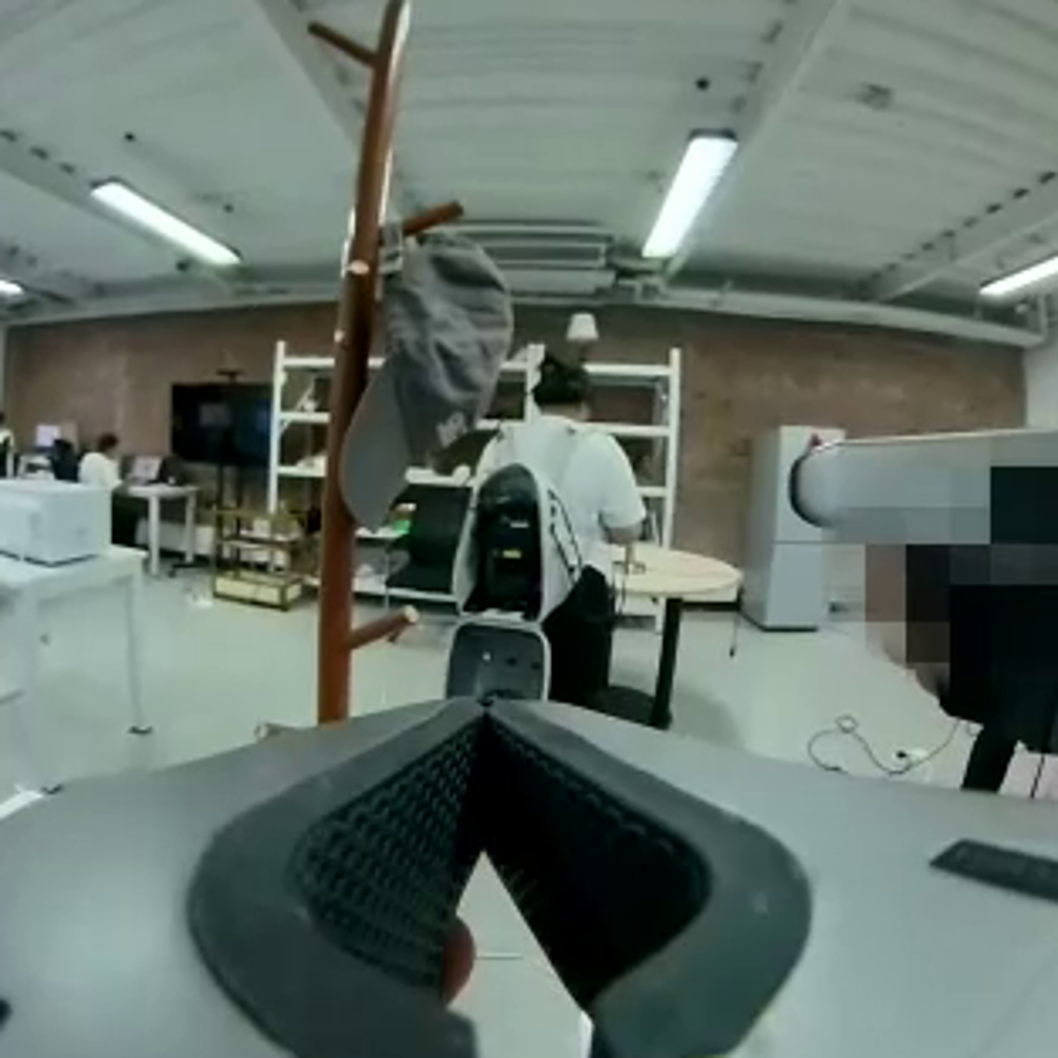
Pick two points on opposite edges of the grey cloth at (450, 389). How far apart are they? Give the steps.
Real span ≈ 9.5 cm
Edge pixels: (380, 372), (491, 400)
Span in the image = √((491 - 380)² + (400 - 372)²) = 114 px
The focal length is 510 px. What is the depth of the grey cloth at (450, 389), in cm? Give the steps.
Depth = focal length · real span / span in the image = 510 · 9.5 / 114 = 42.5 cm
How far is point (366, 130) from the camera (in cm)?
45.3
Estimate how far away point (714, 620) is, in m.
3.52
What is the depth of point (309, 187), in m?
2.90
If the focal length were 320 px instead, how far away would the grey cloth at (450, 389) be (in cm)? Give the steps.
Depth = focal length · real span / span in the image = 320 · 9.5 / 114 = 26.7 cm
